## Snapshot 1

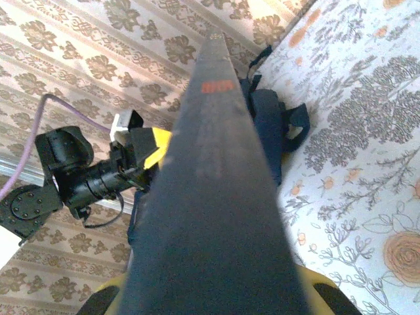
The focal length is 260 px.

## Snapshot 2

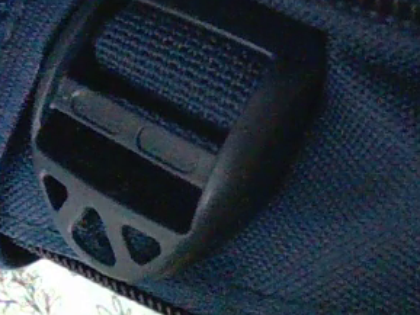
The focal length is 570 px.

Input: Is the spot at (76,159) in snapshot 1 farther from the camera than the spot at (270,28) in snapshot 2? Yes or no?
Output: yes
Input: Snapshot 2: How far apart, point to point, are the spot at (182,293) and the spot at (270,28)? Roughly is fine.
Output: 41 millimeters
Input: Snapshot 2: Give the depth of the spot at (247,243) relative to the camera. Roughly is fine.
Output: 80 millimeters
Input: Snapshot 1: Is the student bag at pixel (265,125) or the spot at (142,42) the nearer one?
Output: the student bag at pixel (265,125)
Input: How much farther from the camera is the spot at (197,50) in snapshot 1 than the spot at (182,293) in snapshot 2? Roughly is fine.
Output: 491 millimeters
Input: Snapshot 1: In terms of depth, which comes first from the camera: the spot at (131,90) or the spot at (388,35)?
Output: the spot at (388,35)
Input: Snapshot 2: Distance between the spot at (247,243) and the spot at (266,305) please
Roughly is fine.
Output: 10 millimeters
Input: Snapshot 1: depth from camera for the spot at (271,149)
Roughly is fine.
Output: 335 millimeters
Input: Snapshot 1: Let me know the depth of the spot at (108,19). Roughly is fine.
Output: 530 millimeters
